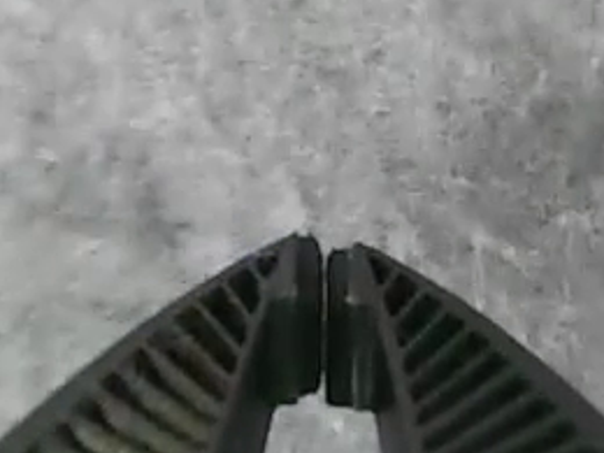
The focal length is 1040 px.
<question>What's the straight distance from point (138,319) over to point (602,82)? Use millimetres. Roughly is fine.</question>
<answer>87</answer>
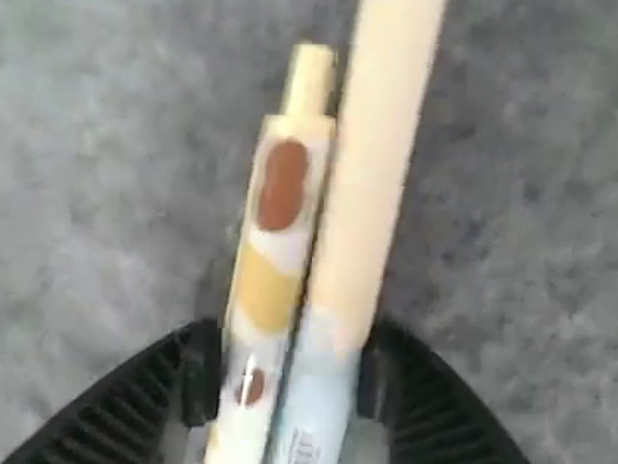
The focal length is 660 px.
<question>What's the straight distance from point (237,108) over to point (277,33)? Use millimetres. Roughly is fine.</question>
<answer>14</answer>
